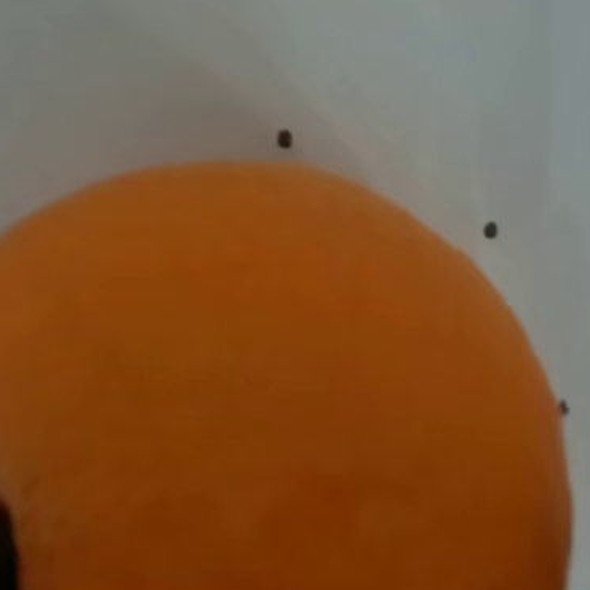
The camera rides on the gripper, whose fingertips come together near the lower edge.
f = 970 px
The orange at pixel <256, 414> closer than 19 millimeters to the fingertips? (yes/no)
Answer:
no
